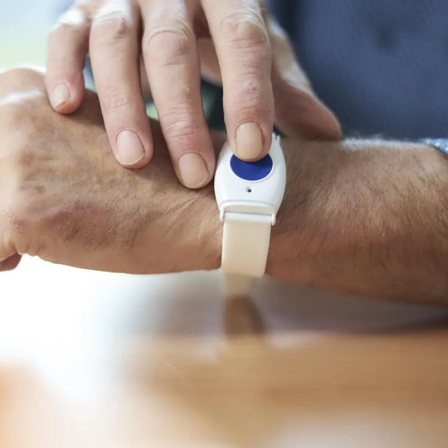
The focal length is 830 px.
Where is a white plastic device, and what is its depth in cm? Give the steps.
Pixel: (247, 212)
Edges: (238, 293), (273, 136)
Size in pixels = sqrt((273 - 238)^2 + (293 - 136)^2) = 161 px
True size ≈ 7.0 cm
Distance from the camera = focal length * true size / size in pixels = 830 * 7.0 / 161 = 36.1 cm
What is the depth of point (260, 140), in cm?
35.5
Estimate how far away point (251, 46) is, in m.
0.37
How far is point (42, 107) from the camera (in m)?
0.39
